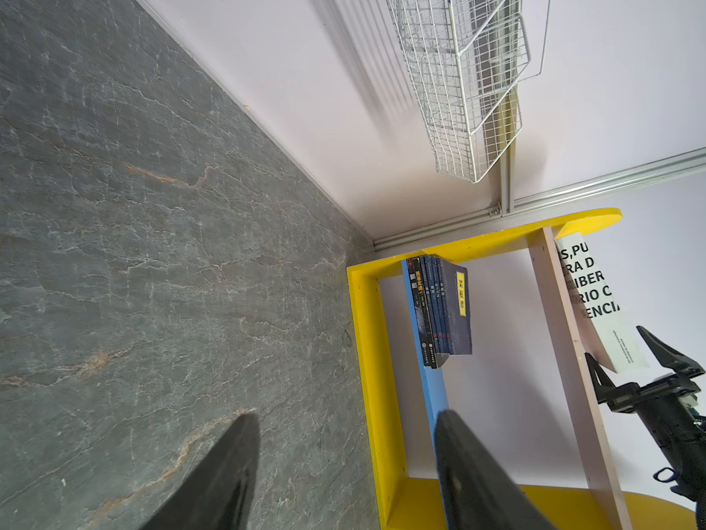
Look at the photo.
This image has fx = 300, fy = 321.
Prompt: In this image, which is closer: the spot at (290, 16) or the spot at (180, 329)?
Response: The spot at (180, 329)

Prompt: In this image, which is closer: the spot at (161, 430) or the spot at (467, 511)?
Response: The spot at (467, 511)

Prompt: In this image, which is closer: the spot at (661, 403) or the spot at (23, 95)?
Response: The spot at (23, 95)

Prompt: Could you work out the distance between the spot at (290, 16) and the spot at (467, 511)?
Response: 49.4 cm

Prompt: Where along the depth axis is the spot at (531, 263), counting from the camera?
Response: 77.4 cm

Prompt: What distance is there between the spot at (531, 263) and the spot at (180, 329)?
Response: 79.1 cm

